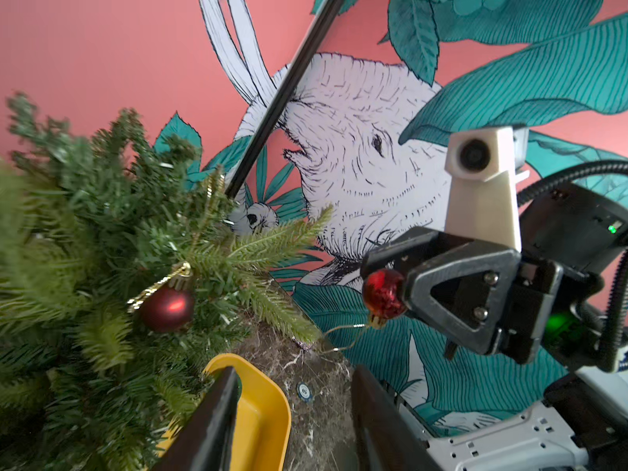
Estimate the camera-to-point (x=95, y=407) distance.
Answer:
Point (x=95, y=407) lies at roughly 0.159 meters from the camera.
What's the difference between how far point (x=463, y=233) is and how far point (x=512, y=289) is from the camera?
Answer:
The additional distance from the camera to point (x=463, y=233), beyond point (x=512, y=289), is 0.033 meters.
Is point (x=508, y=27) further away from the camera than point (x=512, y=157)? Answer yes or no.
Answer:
yes
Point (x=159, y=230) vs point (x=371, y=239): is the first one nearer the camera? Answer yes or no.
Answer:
yes
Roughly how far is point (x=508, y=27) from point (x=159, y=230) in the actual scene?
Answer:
The actual distance between point (x=508, y=27) and point (x=159, y=230) is close to 0.771 meters.
